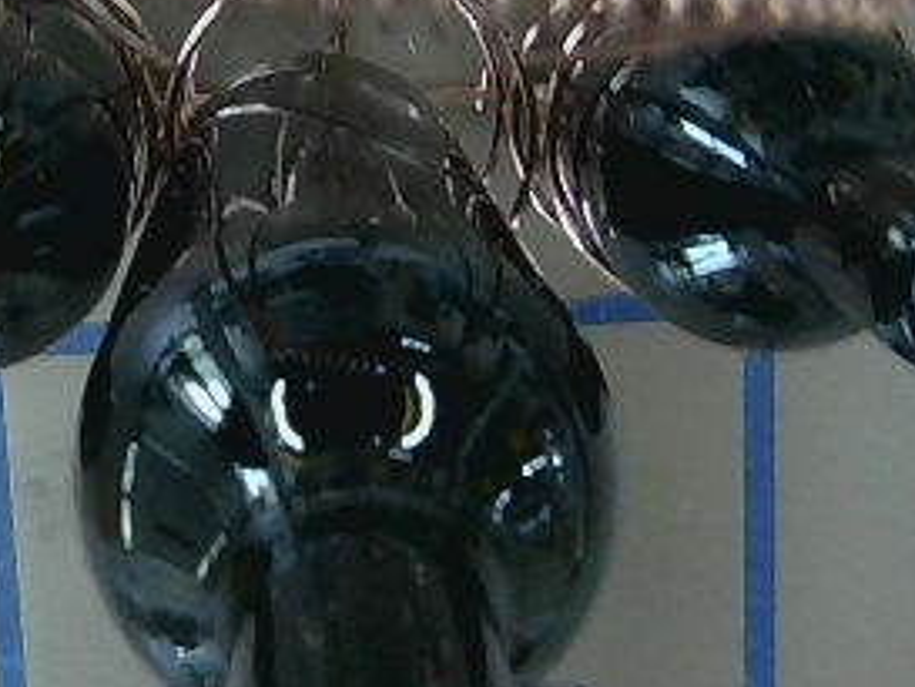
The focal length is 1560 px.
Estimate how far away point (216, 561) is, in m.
0.179
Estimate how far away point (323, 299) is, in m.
0.190
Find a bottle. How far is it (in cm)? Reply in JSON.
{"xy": [772, 182], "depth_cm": 28.6}
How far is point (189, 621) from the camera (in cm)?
18.5
